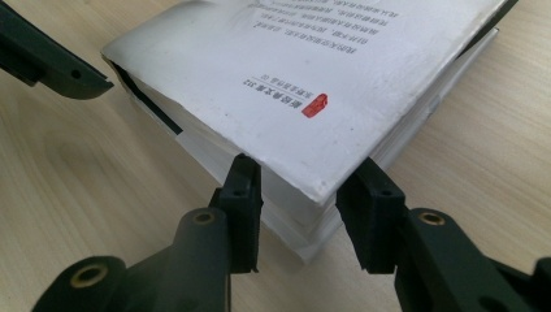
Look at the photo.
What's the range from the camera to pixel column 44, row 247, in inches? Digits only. 5.4
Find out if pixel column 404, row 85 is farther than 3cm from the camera yes
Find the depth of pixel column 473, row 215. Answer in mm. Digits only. 143
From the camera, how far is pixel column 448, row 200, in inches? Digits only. 5.8
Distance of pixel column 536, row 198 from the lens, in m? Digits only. 0.147
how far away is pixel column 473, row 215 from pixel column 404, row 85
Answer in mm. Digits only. 104
